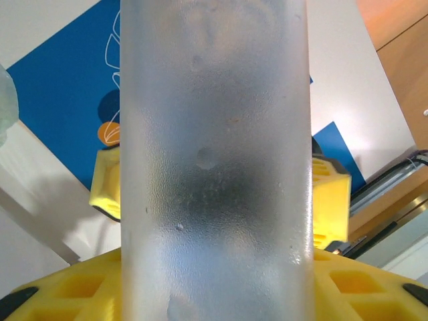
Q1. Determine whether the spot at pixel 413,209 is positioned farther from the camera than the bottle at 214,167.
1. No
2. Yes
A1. 2.

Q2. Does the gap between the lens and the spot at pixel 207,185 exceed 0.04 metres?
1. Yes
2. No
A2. 1.

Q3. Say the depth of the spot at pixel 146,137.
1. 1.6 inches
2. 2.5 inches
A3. 2.

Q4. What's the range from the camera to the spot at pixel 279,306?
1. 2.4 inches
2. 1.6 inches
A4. 1.

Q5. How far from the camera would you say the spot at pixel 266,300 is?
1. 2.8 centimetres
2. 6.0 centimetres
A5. 2.

